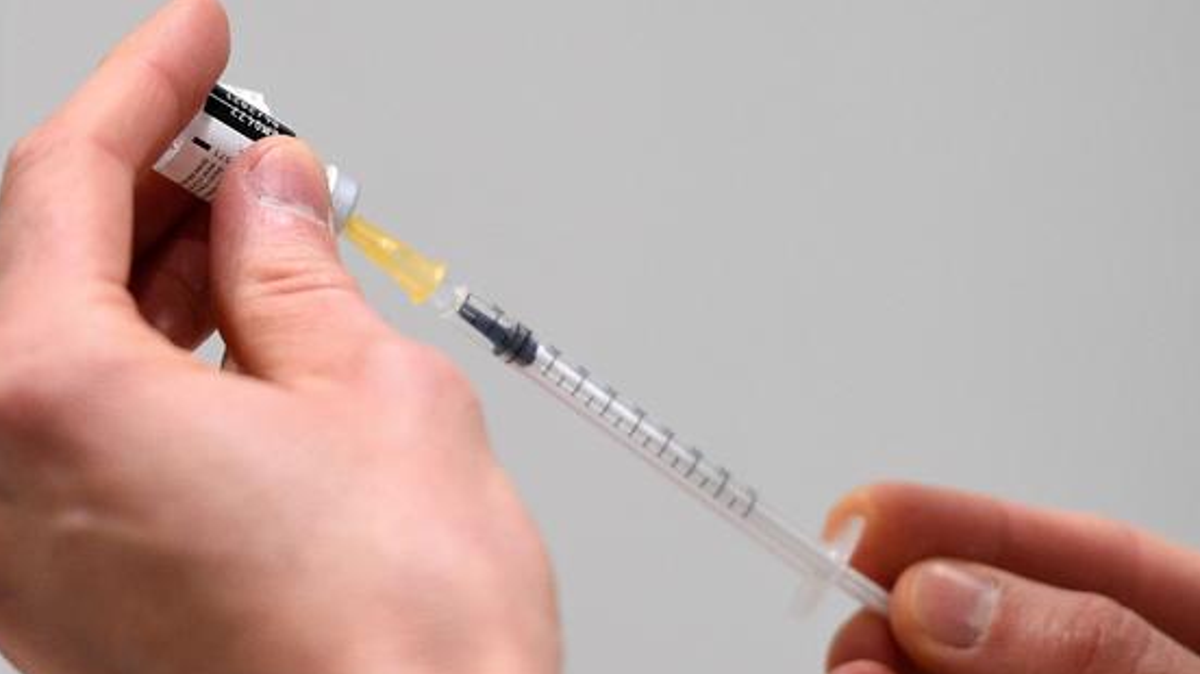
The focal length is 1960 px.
What's the z-distance of the vial label from the camera? Answer in a sentence.
Answer:
The range from the camera to the vial label is 257 millimetres.
